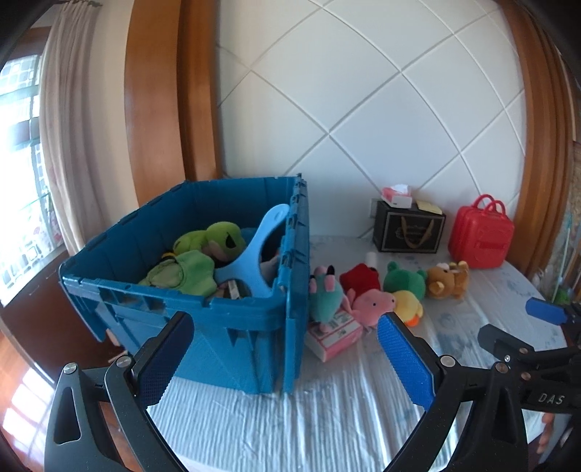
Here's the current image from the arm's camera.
(1) Range to the surface at (427,81)? Answer in centimetres. Just the number.
Solution: 56.7
(2) depth from camera for the surface at (209,232)
Answer in centimetres. Just the number.
Solution: 52.9
(3) The surface at (157,207) — depth? Answer in centimetres. Just the number.
Solution: 47.9
(4) Work out how far the surface at (157,207) is from the surface at (427,81). Answer in centimetres. Just the number.
Solution: 101.2
(5) Is the surface at (430,273) at less than 30 cm from the camera? Write 1 for yes and 0 for no.
Solution: 0
(6) Distance, the surface at (469,164) to the surface at (209,232)? Answer in centimetres. Just the number.
Solution: 102.7
(7) Is the surface at (286,411) nearer the camera than the surface at (319,98) is? Write 1 for yes and 0 for no.
Solution: 1
(8) Say the depth of the surface at (469,164). Answer in centimetres. Just the number.
Solution: 68.8
